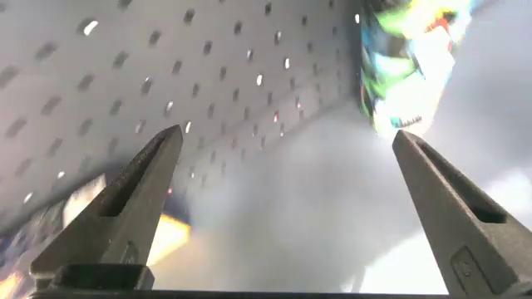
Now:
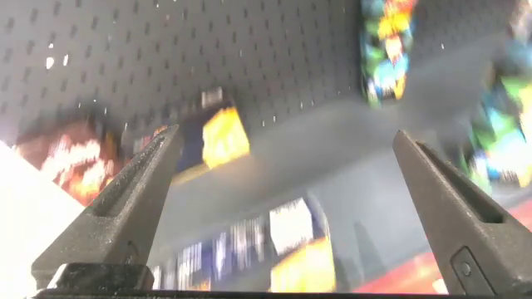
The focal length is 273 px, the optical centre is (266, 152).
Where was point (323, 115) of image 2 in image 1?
[302, 154]
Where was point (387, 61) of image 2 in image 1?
[416, 72]
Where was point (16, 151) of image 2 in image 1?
out of view
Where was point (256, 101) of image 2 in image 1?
[183, 158]
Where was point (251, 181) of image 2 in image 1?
out of view
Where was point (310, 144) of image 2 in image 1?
[284, 223]
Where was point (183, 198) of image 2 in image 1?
out of view
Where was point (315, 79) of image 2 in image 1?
[281, 100]
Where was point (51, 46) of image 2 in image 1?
out of view
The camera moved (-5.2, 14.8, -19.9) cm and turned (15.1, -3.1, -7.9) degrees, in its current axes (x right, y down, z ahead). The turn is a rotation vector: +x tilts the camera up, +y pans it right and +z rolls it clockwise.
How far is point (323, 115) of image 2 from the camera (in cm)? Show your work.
In image 1: (302, 154)
Lens distortion: small
Corrected for the turn = (302, 154) rotated by (-15.1, 3.1, 7.9) degrees = (313, 234)
Disparity in y = 234 - 115 = 119 px
Pixels from centre = 234 - 152 = 82 px
Depth = (focal length * move down - pixels from centre * move ahead) / disparity = (273 * 14.8 - 82 * (-19.9)) / 119 = (4040.4 - (-1631.8)) / 119 = 5672.2 / 119 = 47.7 cm
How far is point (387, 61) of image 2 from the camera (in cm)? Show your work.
In image 1: (416, 72)
Lens distortion: small
Corrected for the turn = (416, 72) rotated by (-15.1, 3.1, 7.9) degrees = (435, 167)
Disparity in y = 167 - 61 = 106 px
Pixels from centre = 167 - 152 = 15 px
Depth = (focal length * move down - pixels from centre * move ahead) / disparity = (273 * 14.8 - 15 * (-19.9)) / 106 = (4040.4 - (-298.5)) / 106 = 4338.9 / 106 = 40.9 cm
